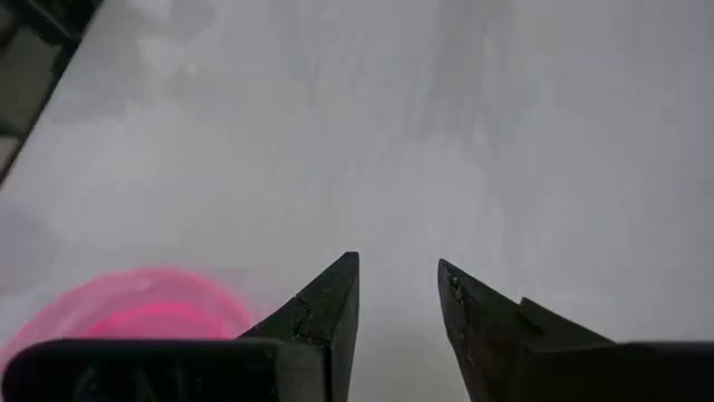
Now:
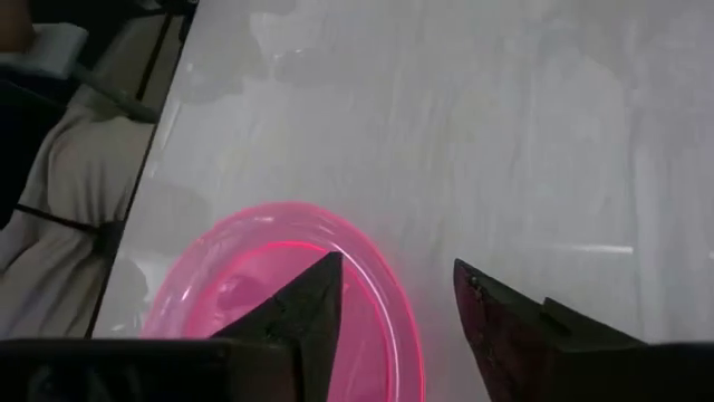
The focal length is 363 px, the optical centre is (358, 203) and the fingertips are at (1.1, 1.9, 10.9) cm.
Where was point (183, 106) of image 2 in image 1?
[52, 126]
